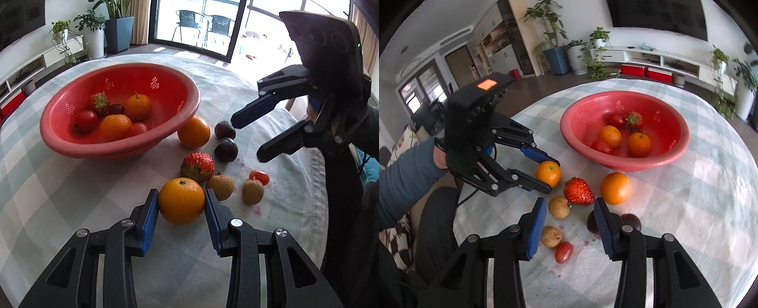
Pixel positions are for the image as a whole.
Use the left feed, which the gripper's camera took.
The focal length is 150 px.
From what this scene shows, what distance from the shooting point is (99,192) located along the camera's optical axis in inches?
5.29

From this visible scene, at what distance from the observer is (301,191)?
0.566 ft

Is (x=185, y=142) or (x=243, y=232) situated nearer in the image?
(x=243, y=232)

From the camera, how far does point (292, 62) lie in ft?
7.596

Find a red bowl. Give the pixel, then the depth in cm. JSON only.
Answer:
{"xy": [81, 147], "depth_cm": 9.4}

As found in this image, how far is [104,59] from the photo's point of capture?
358 mm

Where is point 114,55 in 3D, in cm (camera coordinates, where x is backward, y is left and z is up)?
(-161.3, 101.2, 136.9)

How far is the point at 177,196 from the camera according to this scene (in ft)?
0.334

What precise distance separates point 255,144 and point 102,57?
2.209 metres

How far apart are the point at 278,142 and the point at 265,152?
0.013 metres

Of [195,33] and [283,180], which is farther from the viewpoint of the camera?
[195,33]

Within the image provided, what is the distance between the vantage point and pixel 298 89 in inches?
5.08

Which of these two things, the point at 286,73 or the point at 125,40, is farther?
the point at 125,40

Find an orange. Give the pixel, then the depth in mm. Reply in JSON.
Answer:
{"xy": [181, 201], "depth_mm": 101}

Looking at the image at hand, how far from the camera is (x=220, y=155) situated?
0.175m

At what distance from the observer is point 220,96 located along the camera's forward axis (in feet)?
0.924

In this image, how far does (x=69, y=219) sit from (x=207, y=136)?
0.176 m

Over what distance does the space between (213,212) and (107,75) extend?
24.6 cm

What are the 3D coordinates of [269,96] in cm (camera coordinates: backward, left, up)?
(-13.5, -8.3, 5.9)
